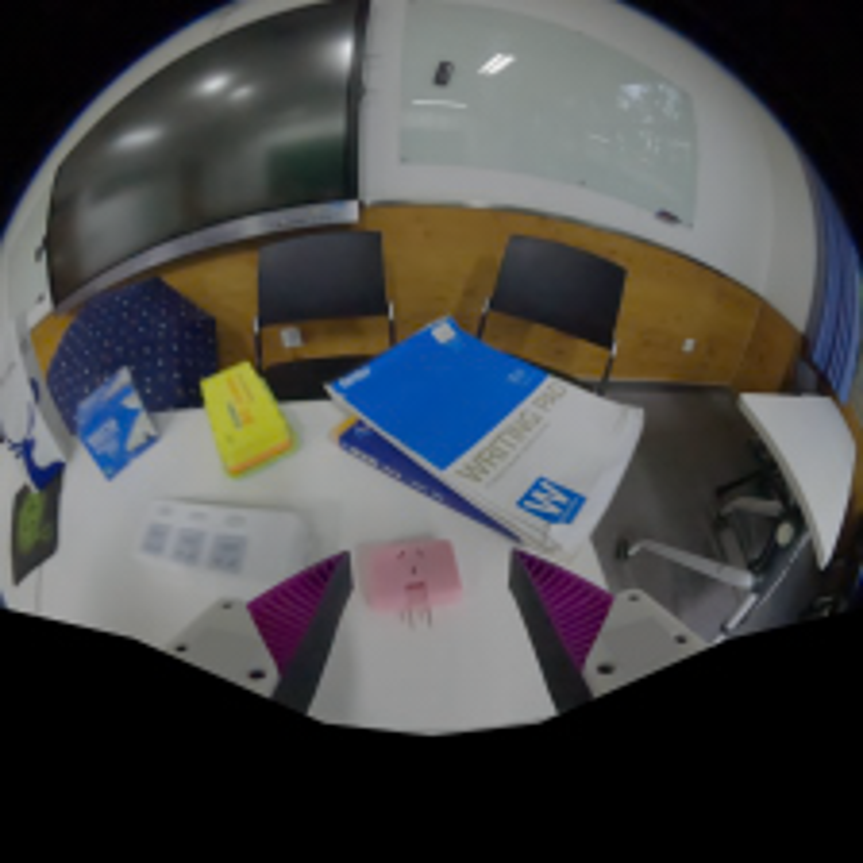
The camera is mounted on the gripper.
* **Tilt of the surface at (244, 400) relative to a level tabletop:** 0 degrees
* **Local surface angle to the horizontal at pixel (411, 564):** 3 degrees
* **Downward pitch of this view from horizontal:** 43 degrees
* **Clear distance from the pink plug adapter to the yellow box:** 14 cm
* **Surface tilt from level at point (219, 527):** 2 degrees
